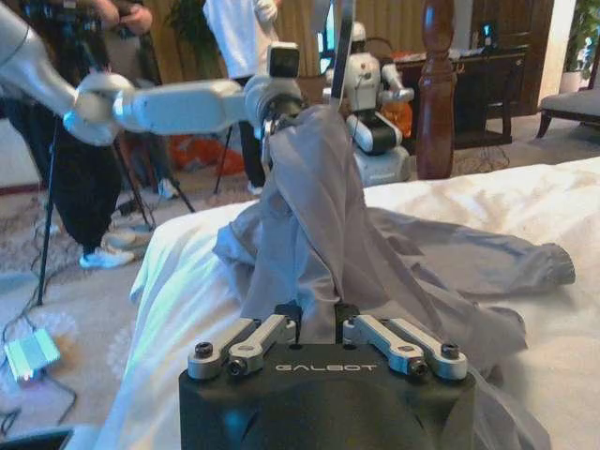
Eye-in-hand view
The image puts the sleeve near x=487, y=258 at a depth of 19.5 in.
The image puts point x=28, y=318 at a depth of 62.1 in.
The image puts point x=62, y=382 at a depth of 47.7 in.
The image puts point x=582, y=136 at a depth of 134.6 in.
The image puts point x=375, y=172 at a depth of 100.1 in.
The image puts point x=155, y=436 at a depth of 14.3 in.
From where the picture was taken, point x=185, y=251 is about 25.6 in away.
